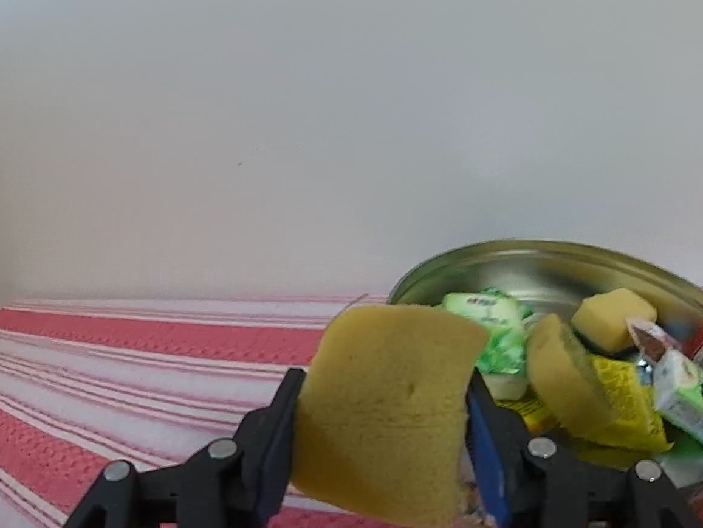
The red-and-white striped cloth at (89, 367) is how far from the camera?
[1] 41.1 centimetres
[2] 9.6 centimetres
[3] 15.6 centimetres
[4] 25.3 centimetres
[4]
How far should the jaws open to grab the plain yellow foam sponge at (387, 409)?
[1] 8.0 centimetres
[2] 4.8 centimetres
[2]
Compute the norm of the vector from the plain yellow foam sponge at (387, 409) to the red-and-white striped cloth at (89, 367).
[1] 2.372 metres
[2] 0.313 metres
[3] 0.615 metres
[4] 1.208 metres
[2]
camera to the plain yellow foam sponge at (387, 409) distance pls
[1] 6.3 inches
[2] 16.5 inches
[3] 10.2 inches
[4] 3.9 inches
[4]
